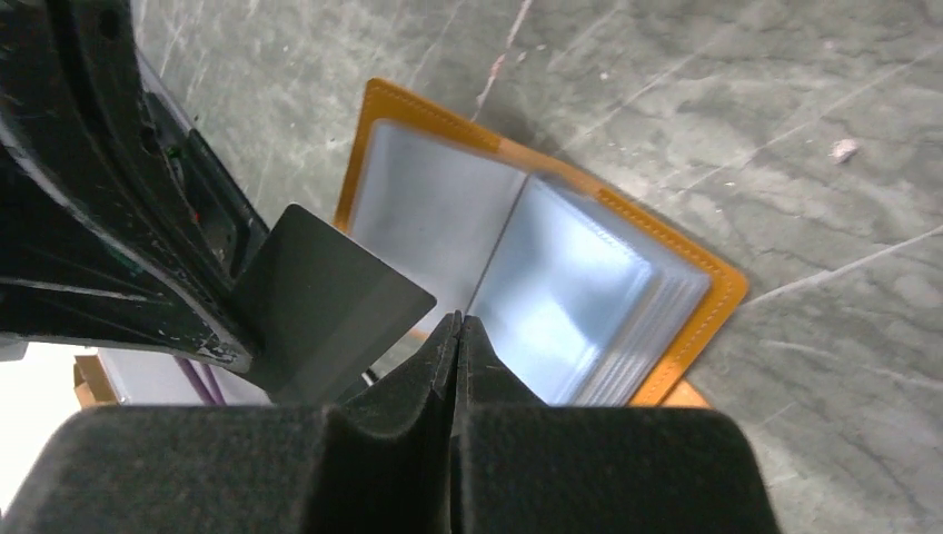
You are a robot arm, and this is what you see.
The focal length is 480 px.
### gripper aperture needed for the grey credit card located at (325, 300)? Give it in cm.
~5.2 centimeters

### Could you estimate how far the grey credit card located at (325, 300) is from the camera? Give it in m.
~0.157 meters

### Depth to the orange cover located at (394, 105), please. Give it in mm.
~186 millimeters

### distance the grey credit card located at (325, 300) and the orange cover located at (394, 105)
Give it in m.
~0.081 meters

